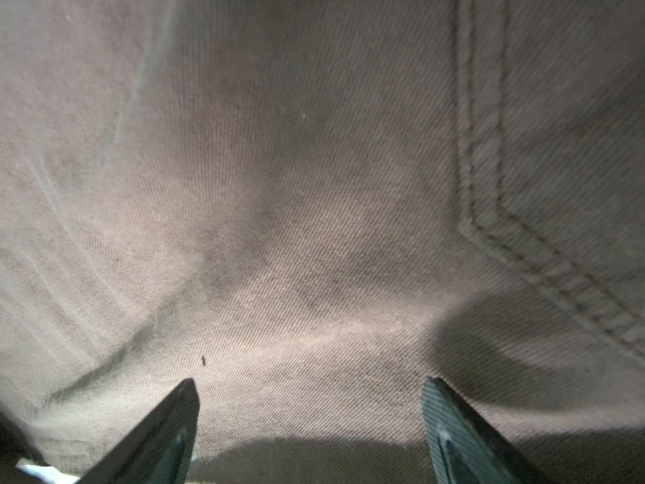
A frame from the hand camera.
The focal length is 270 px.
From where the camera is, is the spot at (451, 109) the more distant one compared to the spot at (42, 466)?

no

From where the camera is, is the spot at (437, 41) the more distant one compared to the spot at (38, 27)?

no

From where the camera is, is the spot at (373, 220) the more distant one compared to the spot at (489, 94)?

yes

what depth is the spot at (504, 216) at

8 cm

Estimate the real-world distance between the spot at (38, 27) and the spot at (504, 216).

20 cm

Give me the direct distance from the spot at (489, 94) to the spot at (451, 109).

1 cm

